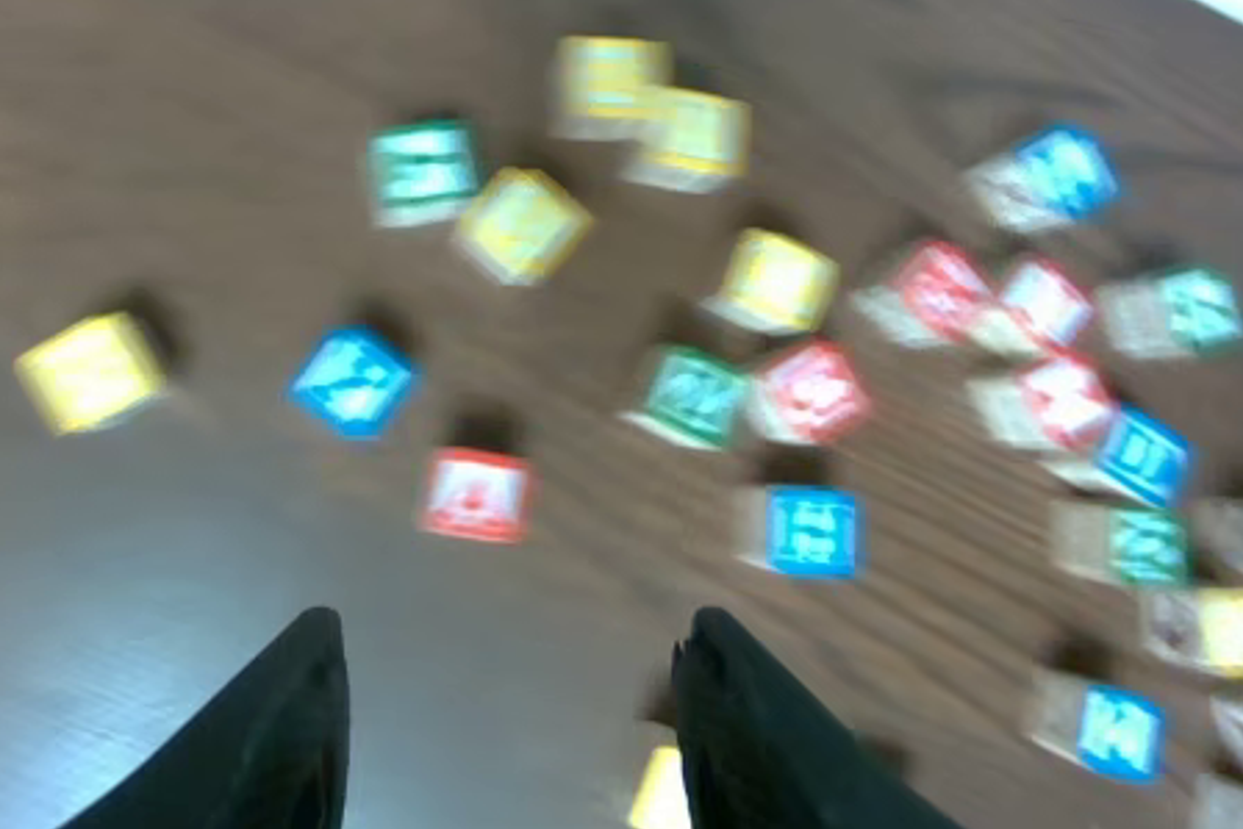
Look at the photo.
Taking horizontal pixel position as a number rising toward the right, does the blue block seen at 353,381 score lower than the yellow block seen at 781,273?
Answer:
yes
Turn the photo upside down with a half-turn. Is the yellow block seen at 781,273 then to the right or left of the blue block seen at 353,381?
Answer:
left
